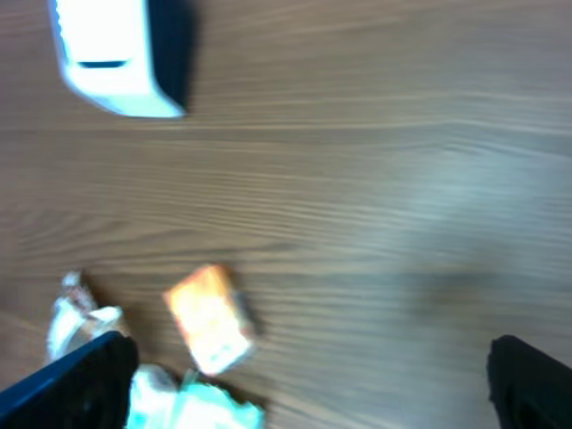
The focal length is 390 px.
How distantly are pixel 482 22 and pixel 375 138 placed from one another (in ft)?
0.361

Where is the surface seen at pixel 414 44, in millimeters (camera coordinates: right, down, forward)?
(97, -128, 282)

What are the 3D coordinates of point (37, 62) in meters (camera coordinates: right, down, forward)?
(-0.288, -0.177, 0.473)

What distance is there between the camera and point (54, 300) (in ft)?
1.421

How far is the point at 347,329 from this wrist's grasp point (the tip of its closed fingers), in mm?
208

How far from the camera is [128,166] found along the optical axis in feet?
1.311

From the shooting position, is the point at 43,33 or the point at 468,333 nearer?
the point at 468,333

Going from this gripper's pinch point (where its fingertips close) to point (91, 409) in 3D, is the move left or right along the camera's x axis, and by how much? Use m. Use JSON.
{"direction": "left", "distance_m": 0.045}

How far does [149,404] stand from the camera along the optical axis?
0.317m

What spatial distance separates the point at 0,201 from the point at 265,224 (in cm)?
35.7

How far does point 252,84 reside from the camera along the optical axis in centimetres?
34.2

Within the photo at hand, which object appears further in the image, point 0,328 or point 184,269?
point 0,328

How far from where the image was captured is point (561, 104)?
23.7 cm

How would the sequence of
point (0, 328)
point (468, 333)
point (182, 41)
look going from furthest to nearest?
point (0, 328) → point (182, 41) → point (468, 333)

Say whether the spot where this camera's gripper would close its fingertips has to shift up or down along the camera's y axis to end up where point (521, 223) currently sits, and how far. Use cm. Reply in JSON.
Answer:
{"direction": "up", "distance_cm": 2.8}

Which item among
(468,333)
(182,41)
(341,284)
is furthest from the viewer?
(182,41)

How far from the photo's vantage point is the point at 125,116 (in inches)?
15.98

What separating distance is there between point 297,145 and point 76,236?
0.865 ft

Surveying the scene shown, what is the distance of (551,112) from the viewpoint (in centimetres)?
24.0

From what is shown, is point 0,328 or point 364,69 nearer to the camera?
point 364,69

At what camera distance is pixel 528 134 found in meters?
0.245

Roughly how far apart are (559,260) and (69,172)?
46.2cm

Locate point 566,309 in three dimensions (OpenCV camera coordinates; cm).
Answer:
(17.9, 6.0, 22.9)

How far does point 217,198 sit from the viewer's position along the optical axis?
0.350 meters

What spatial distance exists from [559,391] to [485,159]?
222mm

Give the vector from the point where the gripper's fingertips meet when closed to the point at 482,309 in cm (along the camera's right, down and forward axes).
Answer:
(12.5, 3.0, 15.7)

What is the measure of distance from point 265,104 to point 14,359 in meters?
0.400
